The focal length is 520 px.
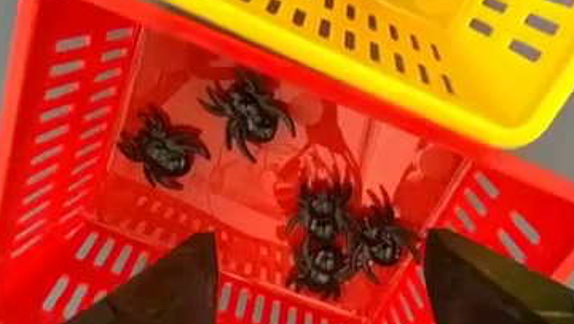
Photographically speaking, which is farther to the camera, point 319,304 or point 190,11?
point 319,304

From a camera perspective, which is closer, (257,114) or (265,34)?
(265,34)

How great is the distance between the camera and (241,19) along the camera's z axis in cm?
11.7

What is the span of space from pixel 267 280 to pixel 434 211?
71 millimetres

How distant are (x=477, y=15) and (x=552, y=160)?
63mm

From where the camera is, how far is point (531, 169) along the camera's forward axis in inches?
5.08

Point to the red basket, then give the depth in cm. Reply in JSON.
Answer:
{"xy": [67, 209], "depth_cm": 18.3}

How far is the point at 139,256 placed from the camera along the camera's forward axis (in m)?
0.200

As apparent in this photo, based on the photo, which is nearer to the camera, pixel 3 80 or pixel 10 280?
pixel 10 280

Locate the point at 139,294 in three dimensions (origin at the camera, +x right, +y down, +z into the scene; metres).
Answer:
(-0.022, 0.020, 0.076)

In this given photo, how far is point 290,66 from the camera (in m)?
0.120

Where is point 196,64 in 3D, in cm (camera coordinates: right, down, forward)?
(-3.1, -3.3, 17.8)

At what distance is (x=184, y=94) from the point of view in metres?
0.182

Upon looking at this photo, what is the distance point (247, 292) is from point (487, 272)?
0.137 m

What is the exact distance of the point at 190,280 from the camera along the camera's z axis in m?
0.082

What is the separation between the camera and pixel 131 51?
0.571ft

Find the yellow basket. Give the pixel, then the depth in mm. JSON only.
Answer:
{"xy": [289, 7], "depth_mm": 135}

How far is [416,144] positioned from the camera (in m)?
0.186

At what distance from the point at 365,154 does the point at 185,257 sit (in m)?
0.110
